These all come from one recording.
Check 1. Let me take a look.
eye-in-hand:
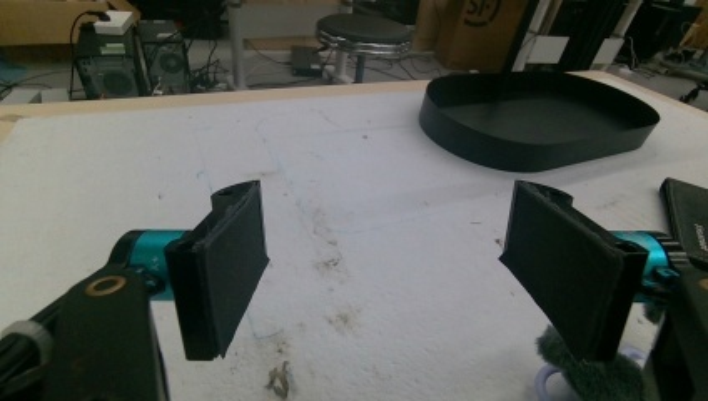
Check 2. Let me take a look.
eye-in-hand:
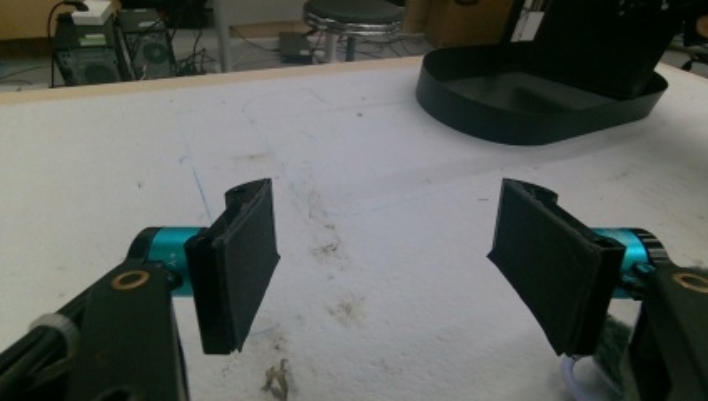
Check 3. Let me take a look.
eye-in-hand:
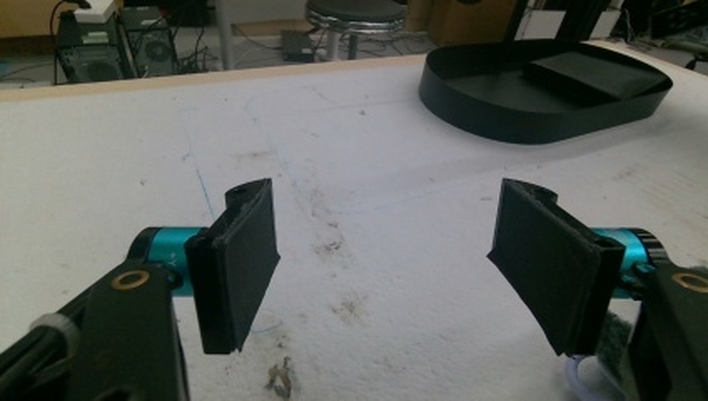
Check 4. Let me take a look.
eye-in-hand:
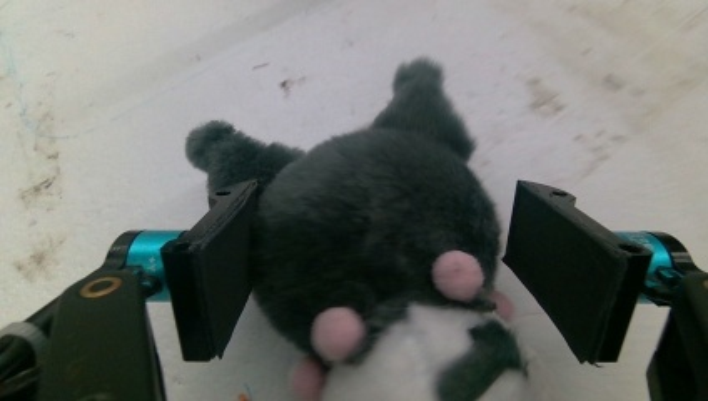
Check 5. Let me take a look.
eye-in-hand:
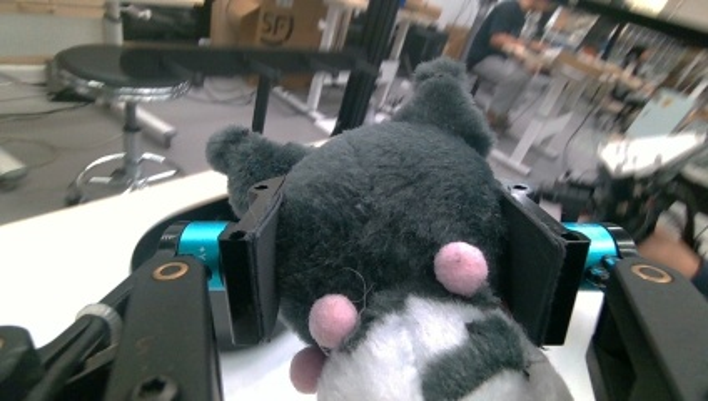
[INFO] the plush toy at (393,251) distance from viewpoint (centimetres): 8.3
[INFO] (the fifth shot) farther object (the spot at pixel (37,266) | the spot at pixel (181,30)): spot at pixel (181,30)
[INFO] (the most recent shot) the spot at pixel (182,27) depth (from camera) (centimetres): 235.4
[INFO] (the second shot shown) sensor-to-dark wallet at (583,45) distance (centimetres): 37.9
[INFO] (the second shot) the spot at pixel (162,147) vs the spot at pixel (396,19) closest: spot at pixel (162,147)
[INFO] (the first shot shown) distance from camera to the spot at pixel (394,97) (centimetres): 42.9
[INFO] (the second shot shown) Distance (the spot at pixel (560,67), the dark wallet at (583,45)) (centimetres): 3.3
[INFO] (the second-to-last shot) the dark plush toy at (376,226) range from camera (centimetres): 8.0
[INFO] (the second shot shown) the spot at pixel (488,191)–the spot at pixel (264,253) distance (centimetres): 19.8
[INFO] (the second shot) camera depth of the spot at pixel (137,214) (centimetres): 20.4
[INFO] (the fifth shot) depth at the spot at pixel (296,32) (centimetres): 251.9
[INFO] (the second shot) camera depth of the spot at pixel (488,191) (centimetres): 25.4
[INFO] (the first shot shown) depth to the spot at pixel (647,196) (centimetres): 32.3
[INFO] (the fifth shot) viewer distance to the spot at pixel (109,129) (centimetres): 160.0
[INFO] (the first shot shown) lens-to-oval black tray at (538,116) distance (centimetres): 43.6
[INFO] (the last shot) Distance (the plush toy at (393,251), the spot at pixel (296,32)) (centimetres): 274.0
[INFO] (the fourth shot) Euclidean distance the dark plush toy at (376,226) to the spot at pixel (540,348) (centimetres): 6.9
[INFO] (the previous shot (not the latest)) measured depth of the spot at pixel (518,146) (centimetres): 14.4
